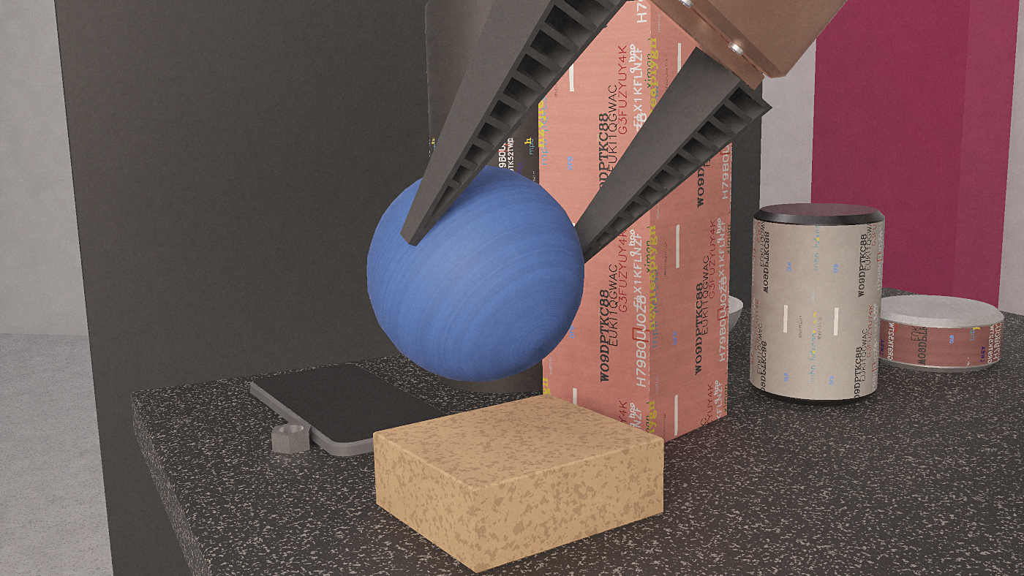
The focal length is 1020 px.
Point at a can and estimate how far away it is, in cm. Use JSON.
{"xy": [816, 302], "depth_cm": 57.2}
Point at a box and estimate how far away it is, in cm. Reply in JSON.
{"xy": [517, 478], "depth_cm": 39.5}
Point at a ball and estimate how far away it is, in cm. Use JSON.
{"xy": [478, 279], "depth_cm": 28.1}
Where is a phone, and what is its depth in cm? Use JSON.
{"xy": [341, 406], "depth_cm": 57.9}
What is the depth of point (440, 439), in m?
0.440
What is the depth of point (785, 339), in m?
0.584
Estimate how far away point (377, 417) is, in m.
0.558
